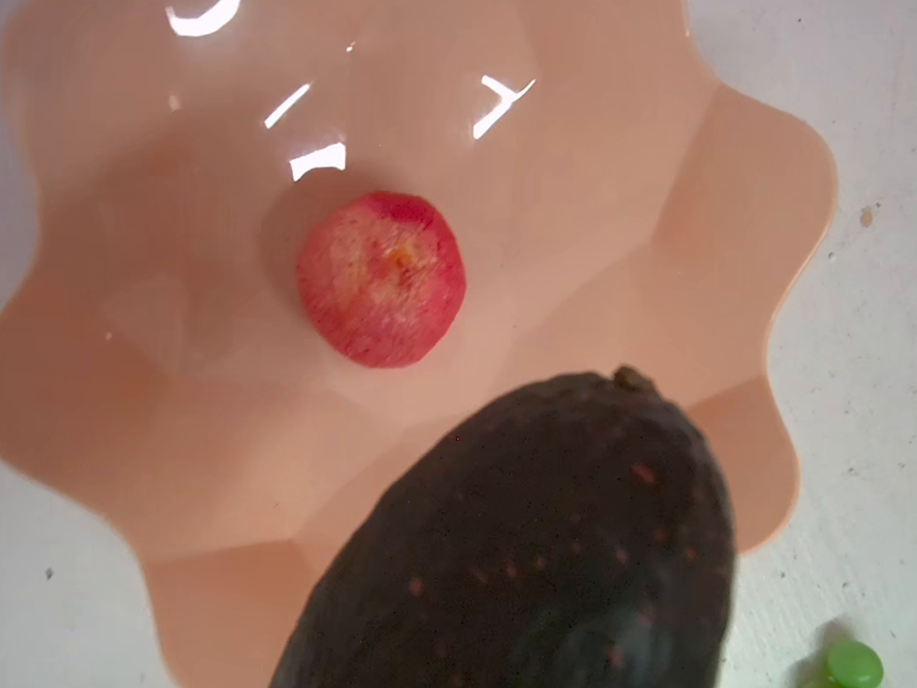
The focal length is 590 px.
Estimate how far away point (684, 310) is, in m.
0.219
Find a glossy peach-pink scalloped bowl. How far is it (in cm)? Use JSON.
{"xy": [593, 168], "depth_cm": 22.4}
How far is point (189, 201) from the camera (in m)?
0.205
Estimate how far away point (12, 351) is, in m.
0.167
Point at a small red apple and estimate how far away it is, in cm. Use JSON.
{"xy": [379, 279], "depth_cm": 19.0}
